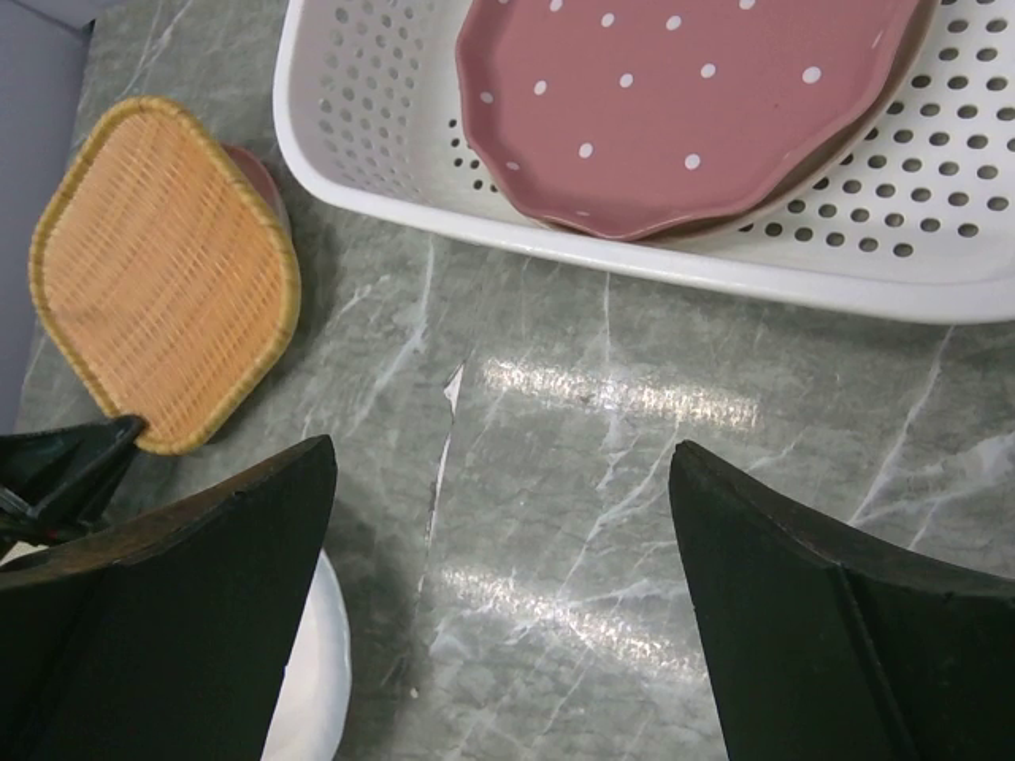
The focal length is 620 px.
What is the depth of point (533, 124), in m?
0.293
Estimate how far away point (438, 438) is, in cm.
33.6
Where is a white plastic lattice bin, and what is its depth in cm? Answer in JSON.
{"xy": [904, 237], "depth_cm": 23.2}
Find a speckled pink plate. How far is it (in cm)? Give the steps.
Pixel: (625, 119)
Edges: (463, 119), (855, 119)
Span in the image = 855 - 463 = 392 px
True span ≈ 17.0 cm
Distance = focal length · true span / span in the image = 620 · 17.0 / 392 = 26.9 cm
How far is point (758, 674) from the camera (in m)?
0.092
